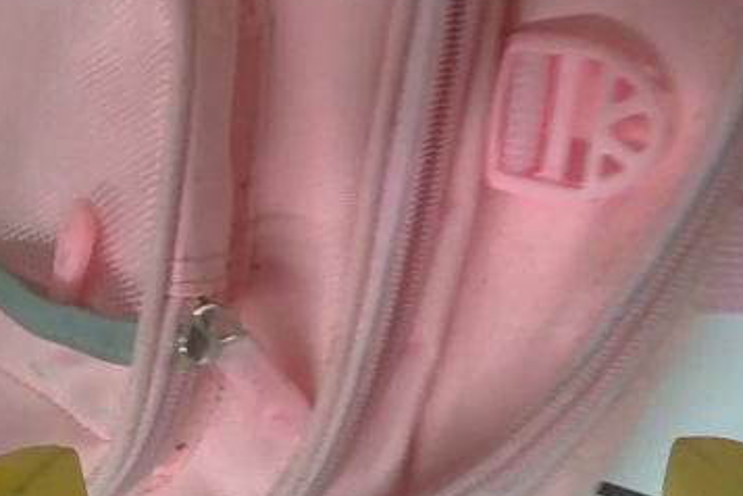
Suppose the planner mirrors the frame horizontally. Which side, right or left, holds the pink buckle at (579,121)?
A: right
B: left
B
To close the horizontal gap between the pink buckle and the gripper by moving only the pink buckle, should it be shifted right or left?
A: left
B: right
A
